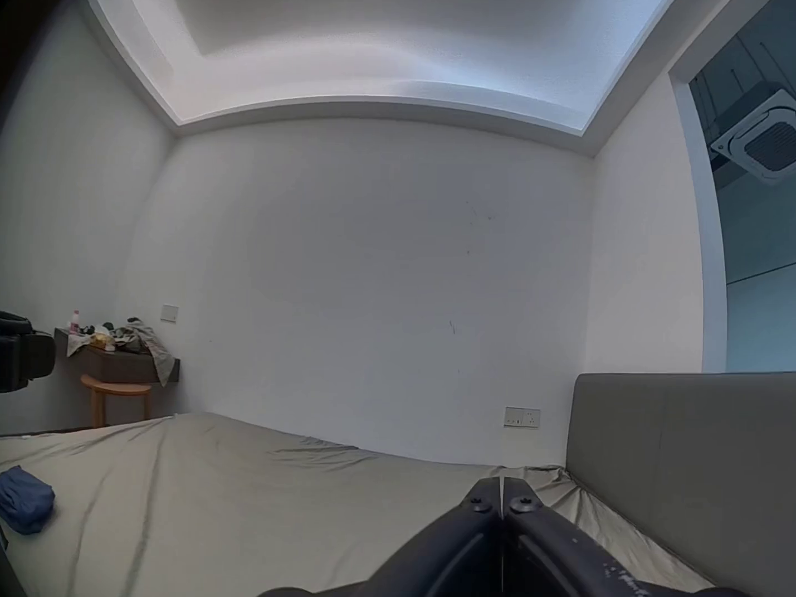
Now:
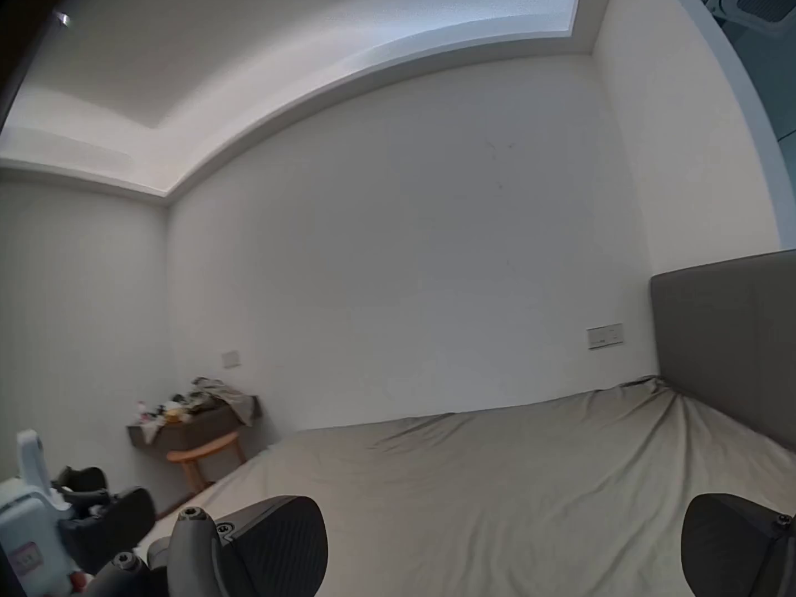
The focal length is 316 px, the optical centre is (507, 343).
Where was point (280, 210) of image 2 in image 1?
[269, 195]
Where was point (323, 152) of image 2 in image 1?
[329, 158]
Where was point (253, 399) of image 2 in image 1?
[176, 362]
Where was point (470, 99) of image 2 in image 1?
[473, 163]
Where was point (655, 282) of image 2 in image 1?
[582, 380]
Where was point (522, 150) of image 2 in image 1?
[501, 225]
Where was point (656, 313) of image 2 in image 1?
[576, 408]
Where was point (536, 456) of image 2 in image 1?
[422, 509]
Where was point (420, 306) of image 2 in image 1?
[358, 336]
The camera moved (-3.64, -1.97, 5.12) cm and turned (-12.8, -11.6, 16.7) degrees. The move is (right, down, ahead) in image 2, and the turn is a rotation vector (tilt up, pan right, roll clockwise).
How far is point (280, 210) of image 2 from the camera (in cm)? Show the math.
Match in image 1: (269, 195)
Lens distortion: too large to triangulate
Depth by eye ≈ 142.2 cm
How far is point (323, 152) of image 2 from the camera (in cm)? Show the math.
Match in image 1: (329, 158)
Lens distortion: too large to triangulate
Depth by eye ≈ 138.8 cm
